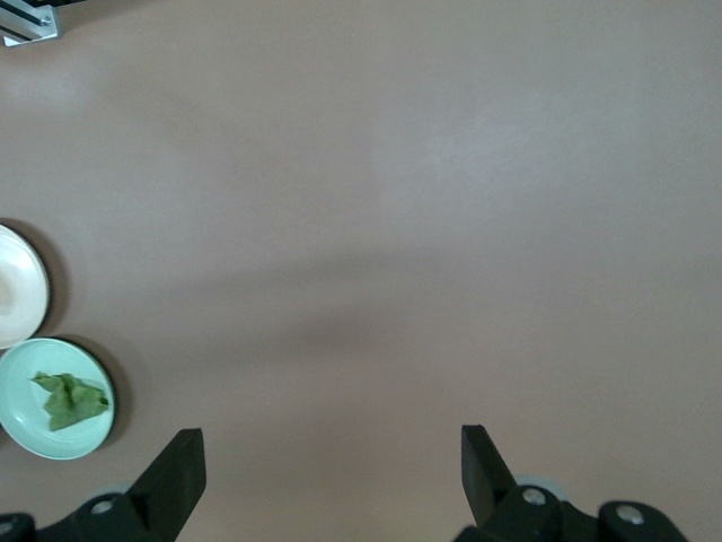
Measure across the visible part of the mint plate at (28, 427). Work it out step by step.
Actual span ≈ 19.5 cm
Edge pixels: (58, 339), (58, 460)
Span in the image = 460 - 339 = 121 px
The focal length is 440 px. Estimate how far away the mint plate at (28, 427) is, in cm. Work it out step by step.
Depth = focal length * actual span / span in the image = 440 * 19.5 / 121 = 70.9 cm
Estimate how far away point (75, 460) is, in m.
0.71
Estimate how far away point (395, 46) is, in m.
0.55
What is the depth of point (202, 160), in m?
0.61
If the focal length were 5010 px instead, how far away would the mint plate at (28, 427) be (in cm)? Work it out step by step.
Depth = focal length * actual span / span in the image = 5010 * 19.5 / 121 = 807.4 cm
